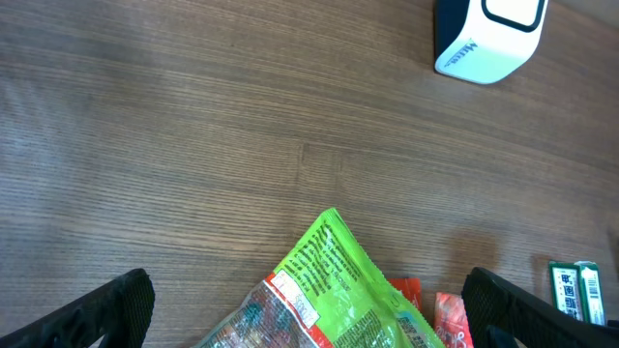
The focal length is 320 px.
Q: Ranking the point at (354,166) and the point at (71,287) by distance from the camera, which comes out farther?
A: point at (354,166)
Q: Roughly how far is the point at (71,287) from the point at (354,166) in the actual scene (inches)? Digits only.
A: 9.0
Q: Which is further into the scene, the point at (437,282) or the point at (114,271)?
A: point at (437,282)
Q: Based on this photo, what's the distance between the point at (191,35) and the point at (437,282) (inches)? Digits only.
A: 12.1
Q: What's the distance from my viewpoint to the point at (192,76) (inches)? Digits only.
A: 10.1
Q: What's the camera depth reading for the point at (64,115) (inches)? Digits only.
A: 8.7
